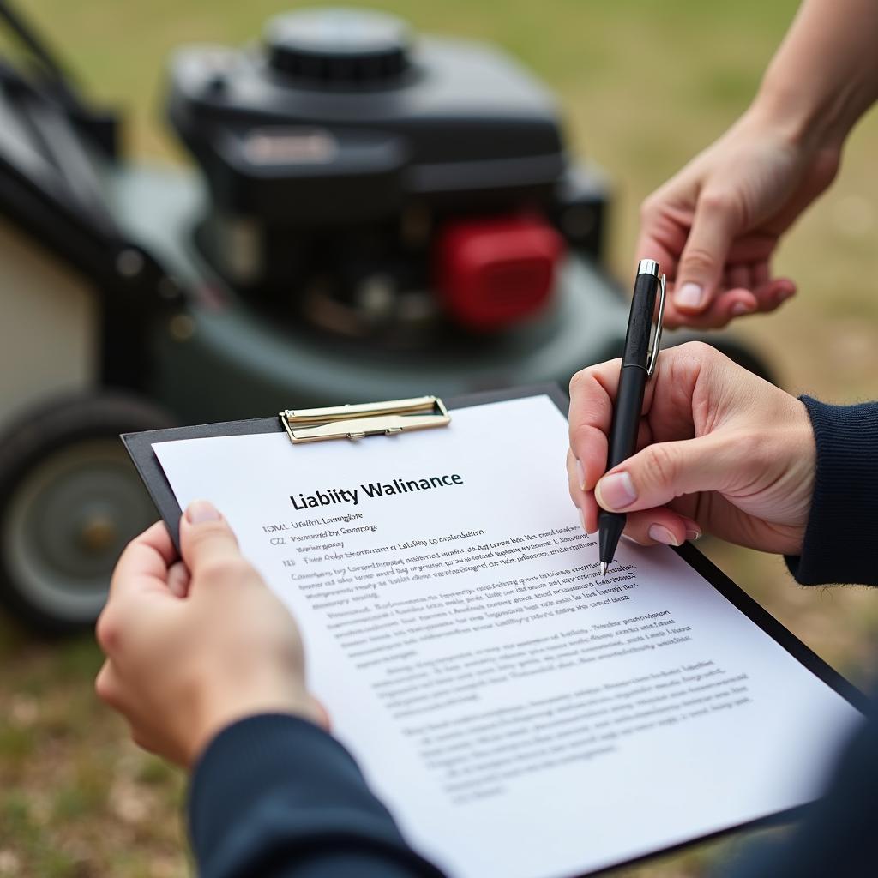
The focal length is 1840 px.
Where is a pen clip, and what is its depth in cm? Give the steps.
Pixel: (658, 334)
Edge pixels: (650, 375), (664, 276)
Size in pixels = sqrt((664 - 650)^2 + (375 - 276)^2) = 100 px
True size ≈ 4.6 cm
Distance = focal length * true size / size in pixels = 1840 * 4.6 / 100 = 84.6 cm
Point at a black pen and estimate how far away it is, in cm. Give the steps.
Pixel: (632, 391)
Edge pixels: (600, 578), (653, 259)
Size in pixels = sqrt((653 - 600)^2 + (578 - 259)^2) = 323 px
True size ≈ 14.3 cm
Distance = focal length * true size / size in pixels = 1840 * 14.3 / 323 = 81.5 cm
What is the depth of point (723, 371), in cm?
81.9
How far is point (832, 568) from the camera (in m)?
0.803
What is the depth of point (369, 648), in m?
0.721
